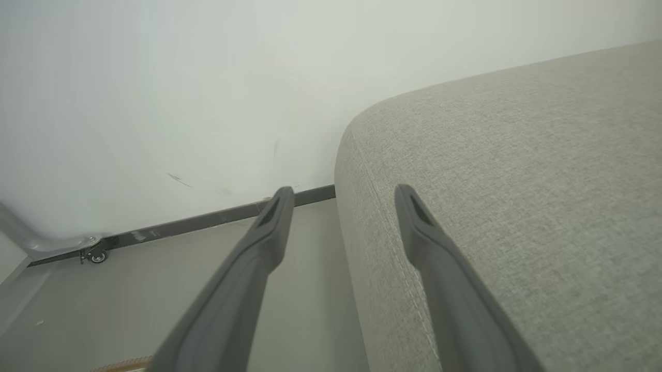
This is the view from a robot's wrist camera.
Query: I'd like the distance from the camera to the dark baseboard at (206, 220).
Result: 77.1 centimetres or so.
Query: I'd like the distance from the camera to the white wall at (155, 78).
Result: 52.8 centimetres or so.
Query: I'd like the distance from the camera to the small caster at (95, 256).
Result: 72.9 centimetres or so.
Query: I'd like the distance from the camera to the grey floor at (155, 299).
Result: 61.4 centimetres or so.
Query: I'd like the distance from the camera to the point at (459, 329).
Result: 6.1 centimetres or so.
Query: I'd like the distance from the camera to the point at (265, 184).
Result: 72.3 centimetres or so.
